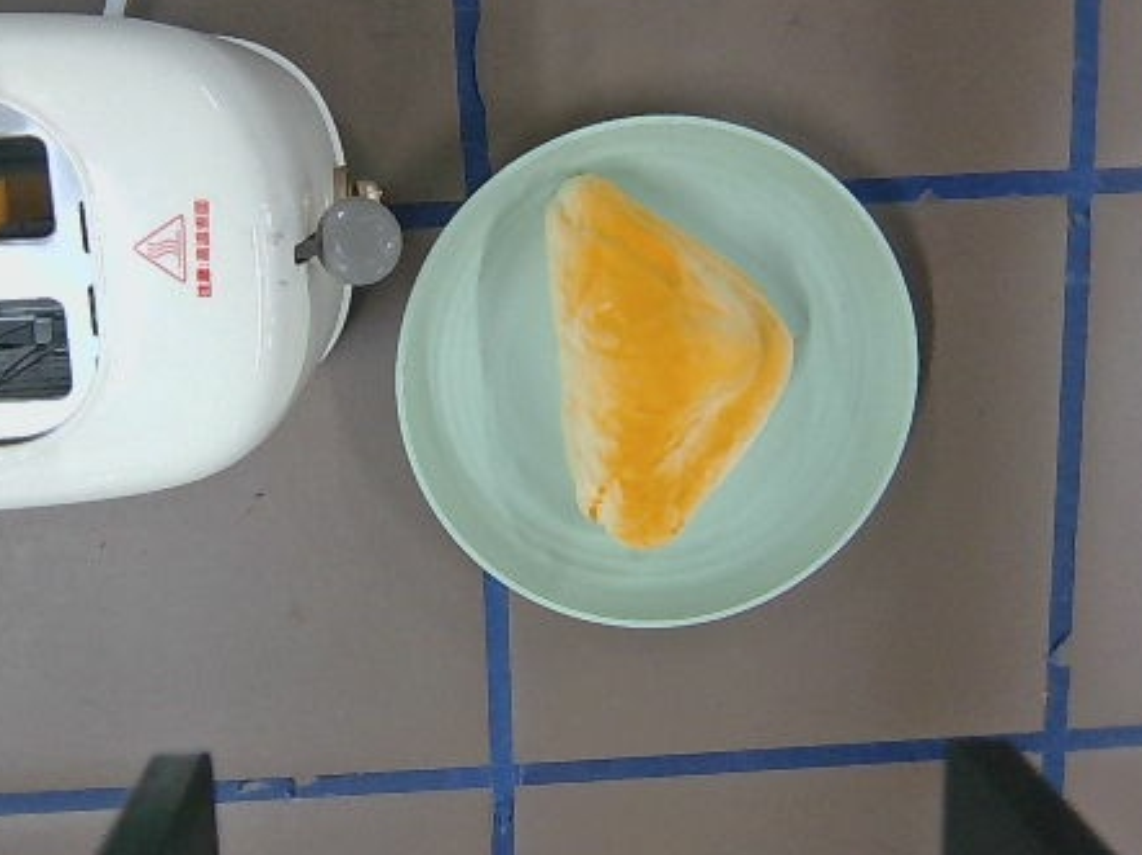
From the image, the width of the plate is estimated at 0.201 m.
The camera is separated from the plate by 0.477 m.
